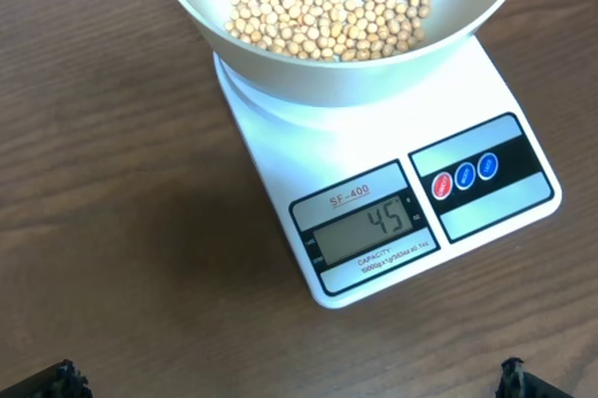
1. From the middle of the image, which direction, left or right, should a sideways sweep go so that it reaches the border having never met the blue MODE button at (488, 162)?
left
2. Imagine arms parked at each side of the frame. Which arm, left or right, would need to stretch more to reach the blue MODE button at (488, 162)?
left
